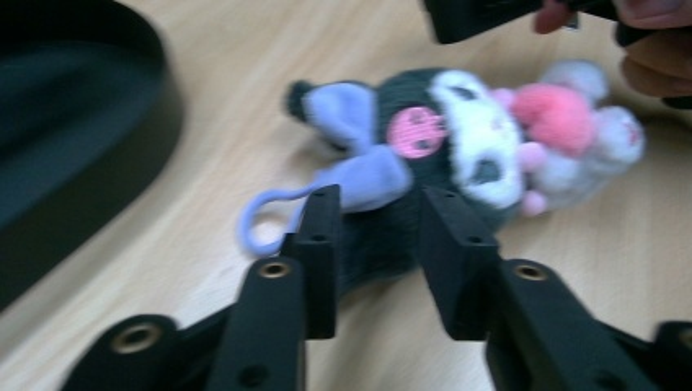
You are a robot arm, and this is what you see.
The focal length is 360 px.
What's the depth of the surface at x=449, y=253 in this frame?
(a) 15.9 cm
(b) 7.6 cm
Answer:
b
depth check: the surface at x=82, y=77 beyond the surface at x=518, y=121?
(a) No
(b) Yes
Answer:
b
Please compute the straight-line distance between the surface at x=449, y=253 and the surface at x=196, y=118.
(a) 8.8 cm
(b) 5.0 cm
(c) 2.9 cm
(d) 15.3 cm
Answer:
d
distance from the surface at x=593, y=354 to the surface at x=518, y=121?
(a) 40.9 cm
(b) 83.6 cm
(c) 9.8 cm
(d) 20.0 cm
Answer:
c
